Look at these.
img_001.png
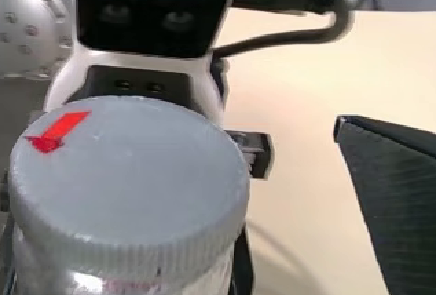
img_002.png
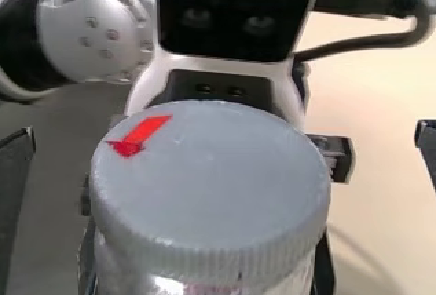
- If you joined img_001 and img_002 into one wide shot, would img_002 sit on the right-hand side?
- No
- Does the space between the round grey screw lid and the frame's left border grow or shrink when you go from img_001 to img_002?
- Grow
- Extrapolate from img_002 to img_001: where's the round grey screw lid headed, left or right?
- Left
